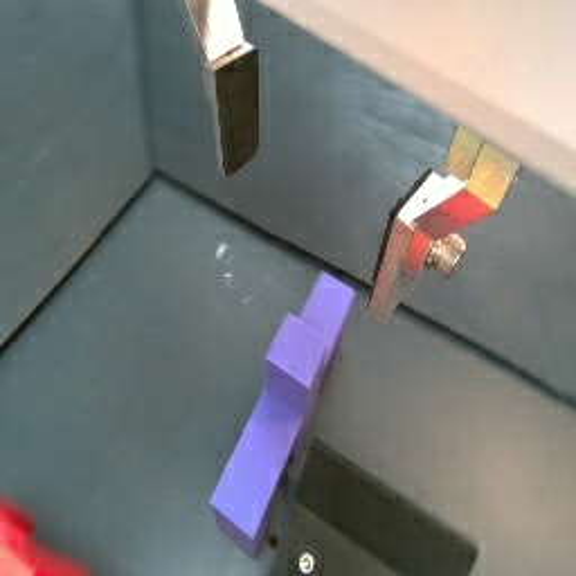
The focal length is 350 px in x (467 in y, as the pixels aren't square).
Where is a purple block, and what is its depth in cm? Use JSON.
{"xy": [241, 502], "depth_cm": 20.7}
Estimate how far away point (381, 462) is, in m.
0.288
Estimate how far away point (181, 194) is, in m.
0.425
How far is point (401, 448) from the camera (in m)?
0.294
